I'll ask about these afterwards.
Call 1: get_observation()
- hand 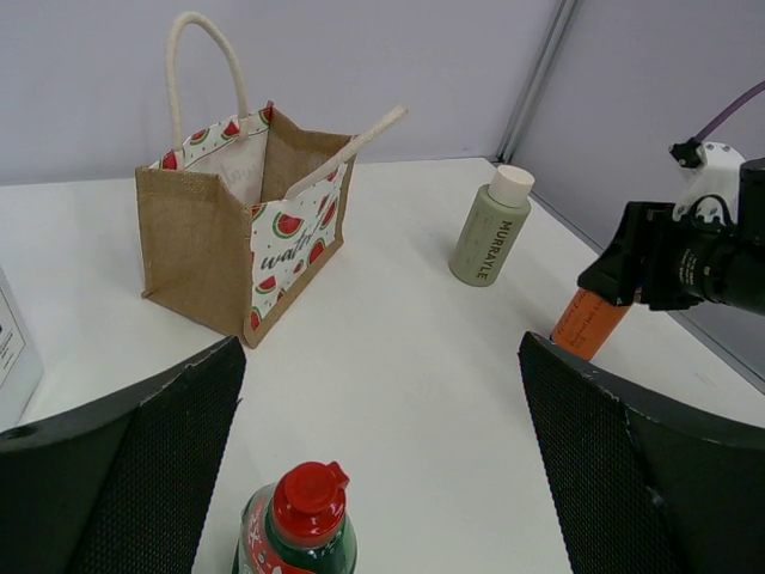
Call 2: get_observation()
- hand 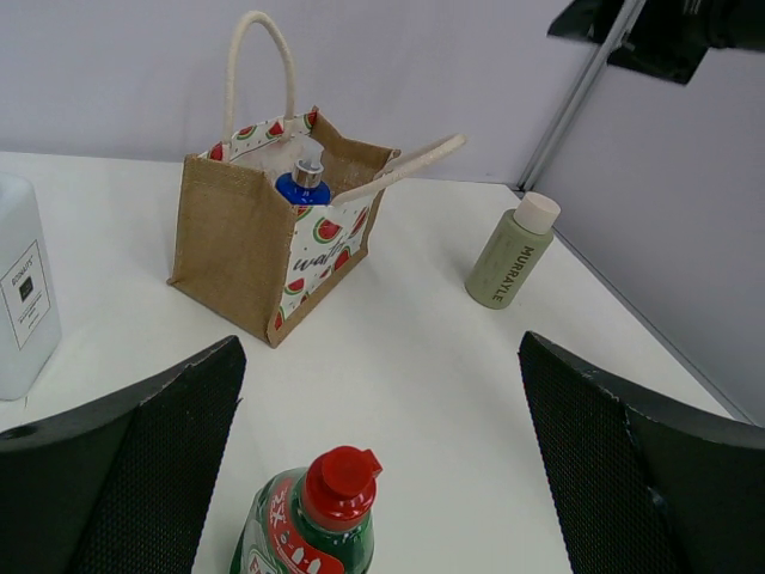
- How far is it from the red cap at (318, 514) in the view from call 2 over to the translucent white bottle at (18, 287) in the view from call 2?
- Roughly 27.3 centimeters in a straight line.
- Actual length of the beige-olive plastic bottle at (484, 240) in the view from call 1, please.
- Maybe 16.1 centimeters.
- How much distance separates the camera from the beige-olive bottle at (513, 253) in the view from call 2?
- 57.6 centimeters or so.
